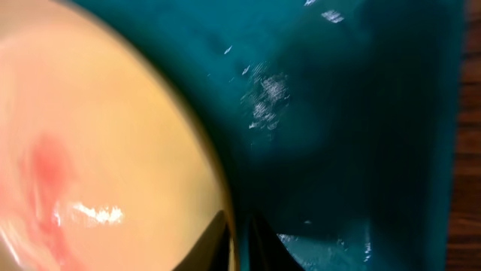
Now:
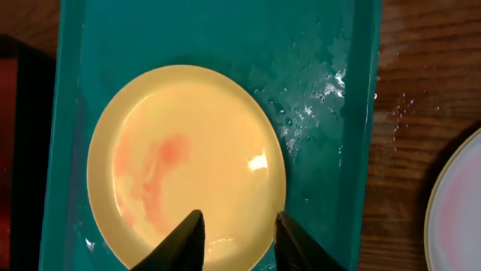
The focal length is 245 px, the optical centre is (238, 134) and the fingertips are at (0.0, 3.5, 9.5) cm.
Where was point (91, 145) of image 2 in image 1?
out of view
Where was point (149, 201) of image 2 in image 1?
[55, 247]
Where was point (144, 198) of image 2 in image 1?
[48, 244]
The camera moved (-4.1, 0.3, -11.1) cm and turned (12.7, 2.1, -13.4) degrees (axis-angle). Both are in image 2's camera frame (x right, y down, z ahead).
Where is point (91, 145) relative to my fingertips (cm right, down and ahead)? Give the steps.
Match in image 1: out of view, so can't triangulate
Depth ≈ 23.5 cm
Right of the camera ≈ -14.3 cm
Down from the camera ≈ 1.1 cm
From the fingertips = (right, down, depth) - fingertips = (-14.3, 1.1, 23.5) - (0.0, 3.5, 9.5) = (-14.3, -2.4, 14.0) cm
Between the fingers? no
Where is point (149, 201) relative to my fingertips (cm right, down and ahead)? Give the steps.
Match in image 1: (55, 247)
Lens distortion: small
With the camera's turn undone = (55, 247) rotated by (-12.7, -2.1, 13.4) degrees = (-15, 269)
Shift in x = -15 - 149 = -164 px
Pixels from centre = -15 - 238 = -253 px
Depth = (focal length × move right - pixels from centre × move ahead) / shift = (245 × (-4.1) - (-253) × (-11.1)) / (-164) = (-1004.5 - 2808.3) / (-164) = -3812.8 / (-164) = 23.2 cm
Right of the camera = (x - centre x) × depth / focal length = (149 - 238) × 23.2 / 245 = -8.4 cm
Down from the camera = (y - centre y) × depth / focal length = (201 - 134) × 23.2 / 245 = 6.3 cm
From the fingertips = (right, down, depth) - fingertips = (-8.4, 6.3, 23.2) - (0.0, 3.5, 9.5) = (-8.4, 2.8, 13.7) cm
Between the fingers? no
